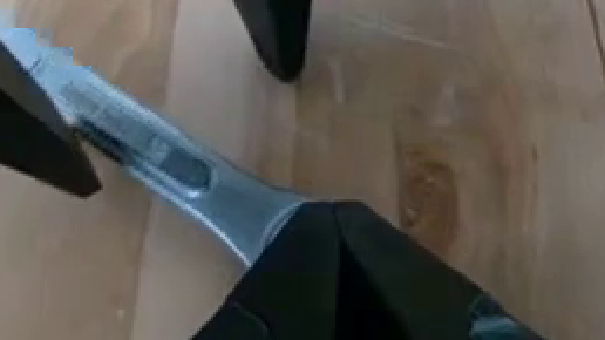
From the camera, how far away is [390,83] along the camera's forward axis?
0.137 meters

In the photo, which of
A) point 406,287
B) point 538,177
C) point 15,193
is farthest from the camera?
point 15,193

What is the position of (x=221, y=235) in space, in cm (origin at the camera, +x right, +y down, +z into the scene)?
(-1.4, 1.1, 13.0)

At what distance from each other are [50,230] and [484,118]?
83mm

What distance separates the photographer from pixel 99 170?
5.76 inches

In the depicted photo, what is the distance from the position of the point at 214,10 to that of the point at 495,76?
0.060 metres

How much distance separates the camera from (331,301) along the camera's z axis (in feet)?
0.250

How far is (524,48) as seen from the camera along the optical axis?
13.2cm

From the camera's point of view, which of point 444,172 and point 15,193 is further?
point 15,193

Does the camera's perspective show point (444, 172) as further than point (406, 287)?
Yes

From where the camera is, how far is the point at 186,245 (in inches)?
5.31

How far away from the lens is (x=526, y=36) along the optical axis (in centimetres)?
13.2

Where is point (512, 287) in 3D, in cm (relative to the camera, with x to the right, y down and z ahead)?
(3.1, 1.7, 11.6)

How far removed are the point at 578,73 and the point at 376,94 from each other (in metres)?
0.034

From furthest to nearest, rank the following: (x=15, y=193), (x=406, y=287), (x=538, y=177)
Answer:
(x=15, y=193), (x=538, y=177), (x=406, y=287)

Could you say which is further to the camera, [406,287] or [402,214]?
[402,214]

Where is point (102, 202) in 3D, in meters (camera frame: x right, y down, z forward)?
(-0.038, 0.006, 0.144)

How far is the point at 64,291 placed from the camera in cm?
13.8

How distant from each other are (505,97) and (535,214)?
2.1 cm

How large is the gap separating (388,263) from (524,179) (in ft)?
0.150

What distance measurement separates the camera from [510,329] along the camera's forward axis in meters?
0.071

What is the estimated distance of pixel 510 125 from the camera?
0.416ft
